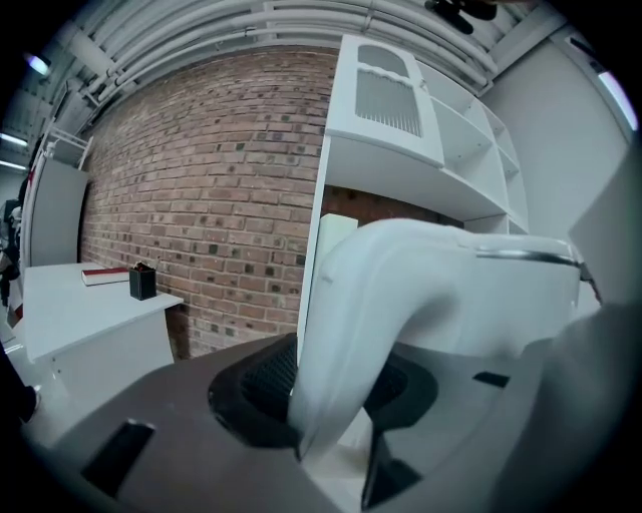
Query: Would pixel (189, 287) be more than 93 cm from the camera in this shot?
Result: No.
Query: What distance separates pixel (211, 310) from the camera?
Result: 60 cm.
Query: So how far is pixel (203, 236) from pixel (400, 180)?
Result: 82 cm.
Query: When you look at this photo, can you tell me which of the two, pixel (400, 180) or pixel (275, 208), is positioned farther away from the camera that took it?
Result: Pixel (275, 208).
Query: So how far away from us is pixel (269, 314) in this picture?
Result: 62 cm.
